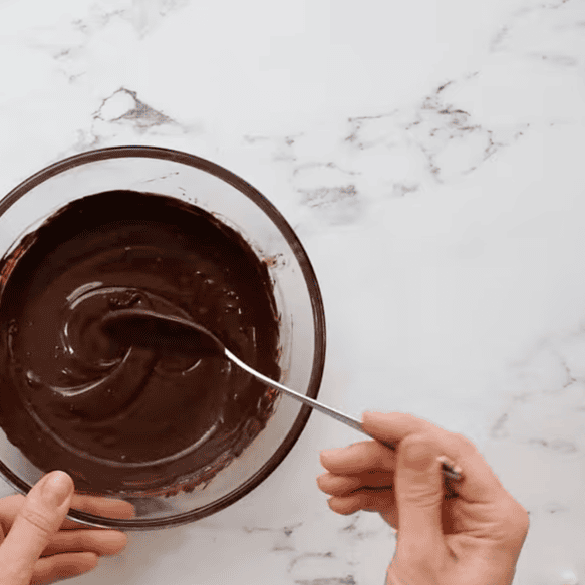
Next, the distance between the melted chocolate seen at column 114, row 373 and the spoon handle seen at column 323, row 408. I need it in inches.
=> roughly 4.7 in
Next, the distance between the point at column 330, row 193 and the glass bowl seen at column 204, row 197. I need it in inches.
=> roughly 3.3 in
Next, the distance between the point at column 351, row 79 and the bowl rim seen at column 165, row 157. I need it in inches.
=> roughly 5.5 in
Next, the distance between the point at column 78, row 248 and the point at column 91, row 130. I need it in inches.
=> roughly 3.1 in
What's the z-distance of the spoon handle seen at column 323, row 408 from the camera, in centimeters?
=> Maybe 56.9 cm.
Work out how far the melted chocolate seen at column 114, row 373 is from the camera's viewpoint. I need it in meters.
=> The camera is 0.619 m from the melted chocolate seen at column 114, row 373.
